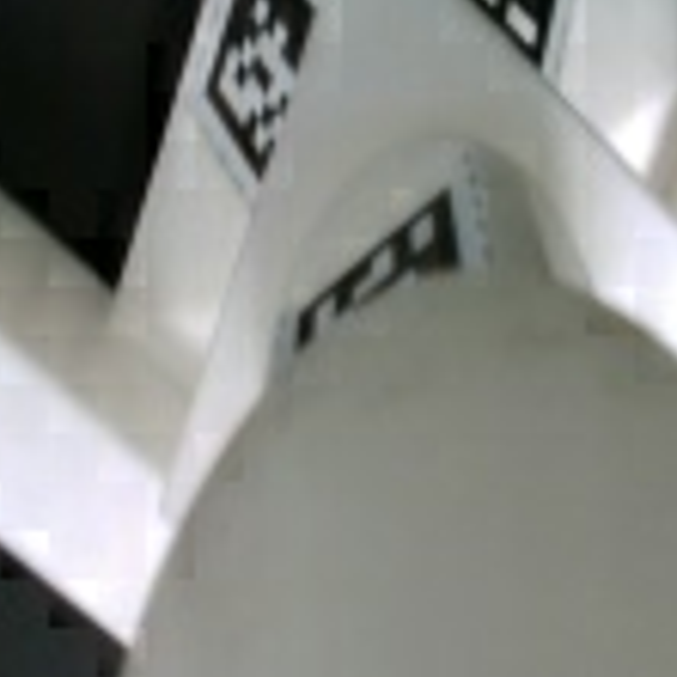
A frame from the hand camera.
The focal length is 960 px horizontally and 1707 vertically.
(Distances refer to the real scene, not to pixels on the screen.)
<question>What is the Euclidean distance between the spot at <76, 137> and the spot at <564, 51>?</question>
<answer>9.2 centimeters</answer>
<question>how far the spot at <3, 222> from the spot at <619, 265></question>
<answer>11.5 centimeters</answer>
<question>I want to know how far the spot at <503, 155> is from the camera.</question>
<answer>12.1 centimeters</answer>
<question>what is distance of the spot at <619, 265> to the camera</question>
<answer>12.7 centimeters</answer>
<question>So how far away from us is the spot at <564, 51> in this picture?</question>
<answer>16.3 centimeters</answer>
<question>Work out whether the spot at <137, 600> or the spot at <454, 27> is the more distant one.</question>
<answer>the spot at <137, 600></answer>
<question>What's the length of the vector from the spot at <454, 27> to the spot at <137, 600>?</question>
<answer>8.6 centimeters</answer>
